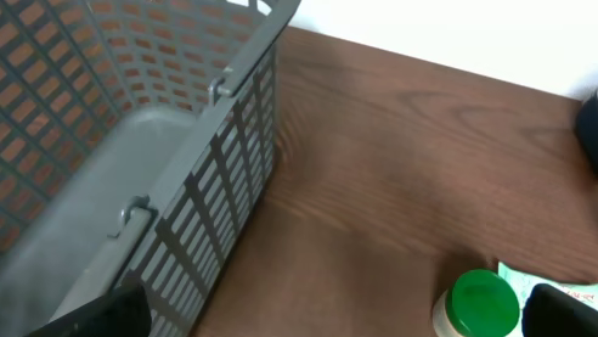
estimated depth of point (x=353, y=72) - 66cm
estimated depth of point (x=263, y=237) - 50cm
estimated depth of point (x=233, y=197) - 39cm
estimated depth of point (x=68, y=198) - 51cm
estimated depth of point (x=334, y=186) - 54cm
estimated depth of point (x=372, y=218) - 51cm
